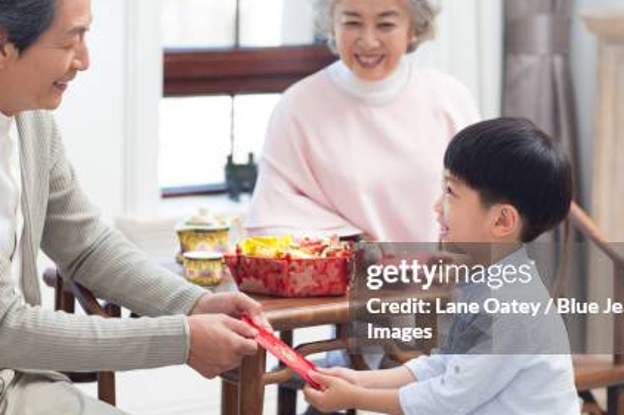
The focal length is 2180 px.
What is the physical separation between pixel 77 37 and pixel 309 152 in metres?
1.56

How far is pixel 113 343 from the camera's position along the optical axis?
358 cm

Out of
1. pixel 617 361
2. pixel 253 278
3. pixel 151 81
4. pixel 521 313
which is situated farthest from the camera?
pixel 151 81

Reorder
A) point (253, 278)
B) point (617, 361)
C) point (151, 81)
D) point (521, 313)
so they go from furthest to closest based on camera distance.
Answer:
point (151, 81), point (617, 361), point (253, 278), point (521, 313)

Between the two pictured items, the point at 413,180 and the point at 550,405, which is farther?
the point at 413,180

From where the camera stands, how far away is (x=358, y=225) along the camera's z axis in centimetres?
512

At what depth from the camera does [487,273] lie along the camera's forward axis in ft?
11.6

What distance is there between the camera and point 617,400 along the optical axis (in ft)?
16.5

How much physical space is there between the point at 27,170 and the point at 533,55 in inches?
125

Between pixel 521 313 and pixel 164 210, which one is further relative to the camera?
pixel 164 210

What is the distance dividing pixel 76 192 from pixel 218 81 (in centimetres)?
243

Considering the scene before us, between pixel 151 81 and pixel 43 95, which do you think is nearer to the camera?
pixel 43 95

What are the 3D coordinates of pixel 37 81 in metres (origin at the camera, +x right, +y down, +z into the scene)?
(-0.46, -0.21, 3.63)

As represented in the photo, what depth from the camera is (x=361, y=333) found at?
4228 millimetres

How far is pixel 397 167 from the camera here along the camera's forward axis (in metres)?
5.20

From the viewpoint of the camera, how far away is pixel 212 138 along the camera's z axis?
6631 mm

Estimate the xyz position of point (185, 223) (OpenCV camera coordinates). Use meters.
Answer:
(-0.26, 0.03, 4.46)

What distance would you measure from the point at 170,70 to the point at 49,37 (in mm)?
2770

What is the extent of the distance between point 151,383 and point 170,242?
415mm

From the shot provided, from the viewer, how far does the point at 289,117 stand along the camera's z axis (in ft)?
17.1

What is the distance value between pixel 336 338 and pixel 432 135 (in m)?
1.10

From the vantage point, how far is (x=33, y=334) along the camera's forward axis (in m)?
3.51

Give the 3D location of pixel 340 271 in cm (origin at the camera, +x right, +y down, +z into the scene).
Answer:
(5, 12, 411)
